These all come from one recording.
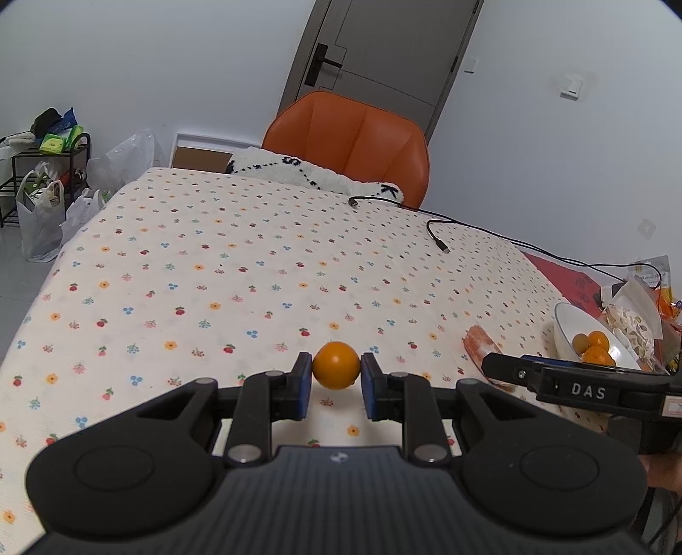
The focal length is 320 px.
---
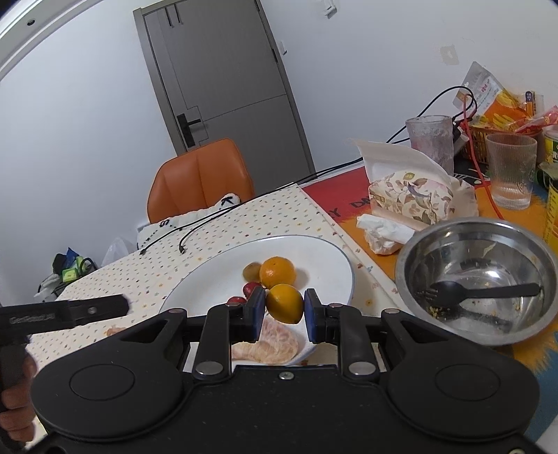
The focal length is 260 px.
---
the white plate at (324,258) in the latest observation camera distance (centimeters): 27.3
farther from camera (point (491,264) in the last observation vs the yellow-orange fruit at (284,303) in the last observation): point (491,264) in the last observation
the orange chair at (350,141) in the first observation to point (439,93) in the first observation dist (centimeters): 109.4
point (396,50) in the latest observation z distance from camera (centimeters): 63.5
